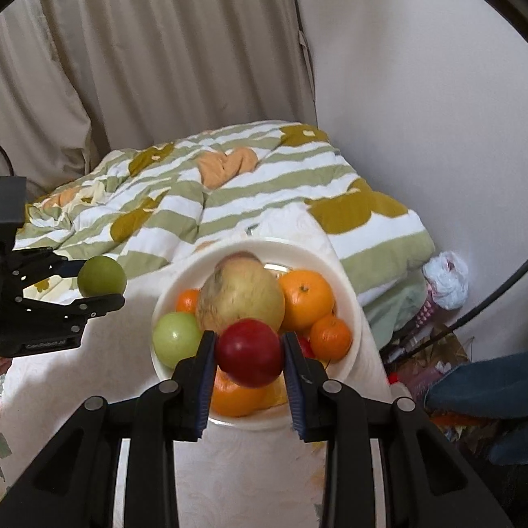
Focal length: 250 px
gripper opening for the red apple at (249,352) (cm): 3.2
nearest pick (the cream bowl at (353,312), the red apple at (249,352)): red apple
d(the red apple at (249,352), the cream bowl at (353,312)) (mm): 144
